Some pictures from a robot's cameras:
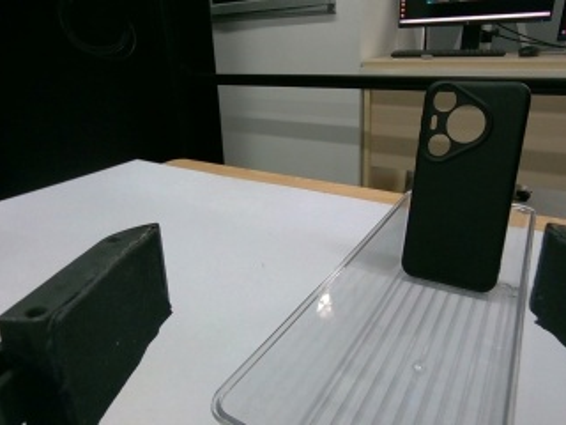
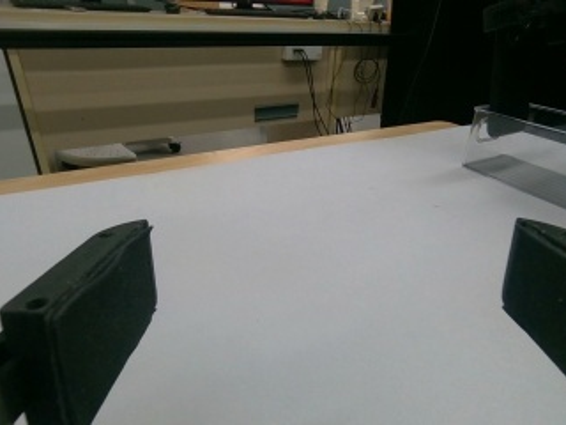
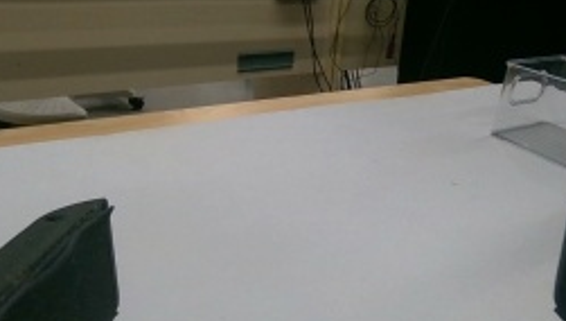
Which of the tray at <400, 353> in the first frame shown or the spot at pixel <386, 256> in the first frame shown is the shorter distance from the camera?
The tray at <400, 353> in the first frame shown.

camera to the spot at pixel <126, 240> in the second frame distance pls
Approx. 8.4 centimeters.

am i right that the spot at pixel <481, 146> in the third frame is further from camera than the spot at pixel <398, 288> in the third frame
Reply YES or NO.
YES.

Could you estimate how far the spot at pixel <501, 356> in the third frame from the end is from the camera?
Approx. 23.9 centimeters.

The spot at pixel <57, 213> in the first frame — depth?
Approx. 53.2 centimeters.

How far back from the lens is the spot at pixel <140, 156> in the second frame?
Approx. 206.2 centimeters.

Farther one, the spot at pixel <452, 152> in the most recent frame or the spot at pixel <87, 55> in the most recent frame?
The spot at pixel <87, 55> in the most recent frame.

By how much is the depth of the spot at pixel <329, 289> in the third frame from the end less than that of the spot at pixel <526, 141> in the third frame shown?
24.8 centimeters.

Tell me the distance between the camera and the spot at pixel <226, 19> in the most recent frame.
Approx. 156.0 centimeters.

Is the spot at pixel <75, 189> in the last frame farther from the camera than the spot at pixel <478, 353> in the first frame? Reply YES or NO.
YES.

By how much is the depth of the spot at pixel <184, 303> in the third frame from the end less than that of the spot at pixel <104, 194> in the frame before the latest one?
5.1 centimeters.

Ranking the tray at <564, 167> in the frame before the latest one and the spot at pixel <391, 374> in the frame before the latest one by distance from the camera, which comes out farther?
The tray at <564, 167> in the frame before the latest one.

